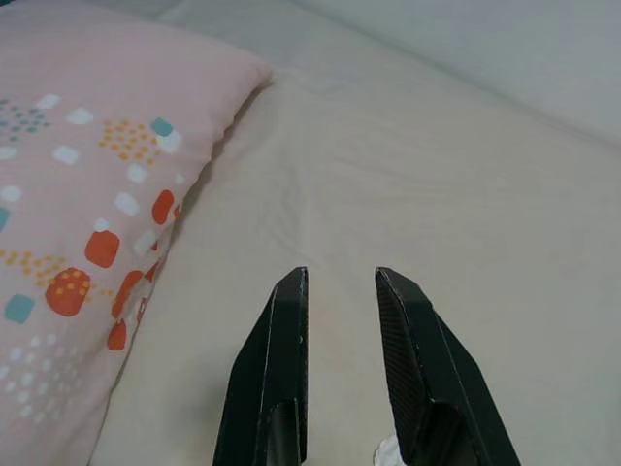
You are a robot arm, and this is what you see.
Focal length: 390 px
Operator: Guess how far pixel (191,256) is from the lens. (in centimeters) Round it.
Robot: 44
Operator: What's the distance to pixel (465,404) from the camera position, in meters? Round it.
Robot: 0.07
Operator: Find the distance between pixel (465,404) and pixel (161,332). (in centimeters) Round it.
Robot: 37
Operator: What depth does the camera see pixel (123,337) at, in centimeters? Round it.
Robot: 36
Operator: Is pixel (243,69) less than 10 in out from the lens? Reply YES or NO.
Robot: NO.
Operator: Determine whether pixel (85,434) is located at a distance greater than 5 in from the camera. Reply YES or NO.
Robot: YES.
